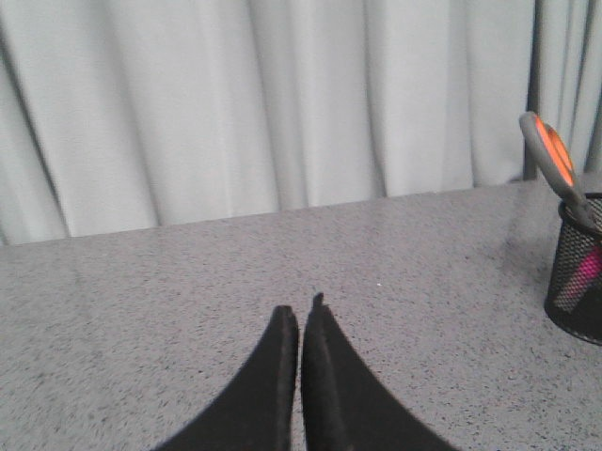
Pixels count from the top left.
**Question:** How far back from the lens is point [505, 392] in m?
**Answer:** 0.332

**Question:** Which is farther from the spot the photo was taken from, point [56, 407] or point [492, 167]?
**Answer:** point [492, 167]

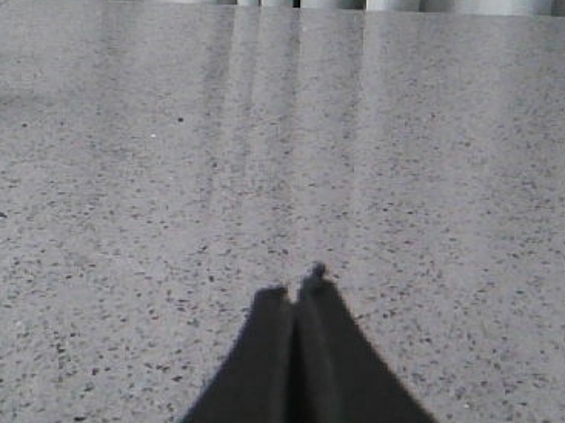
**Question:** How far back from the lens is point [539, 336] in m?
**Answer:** 0.258

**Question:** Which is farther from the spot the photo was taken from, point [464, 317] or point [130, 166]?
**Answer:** point [130, 166]

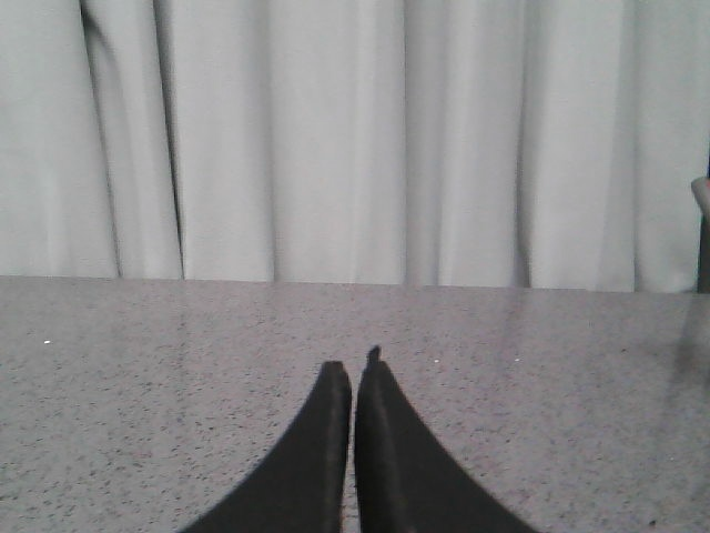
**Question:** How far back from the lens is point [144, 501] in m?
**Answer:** 0.294

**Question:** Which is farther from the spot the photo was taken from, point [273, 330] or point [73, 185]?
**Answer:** point [73, 185]

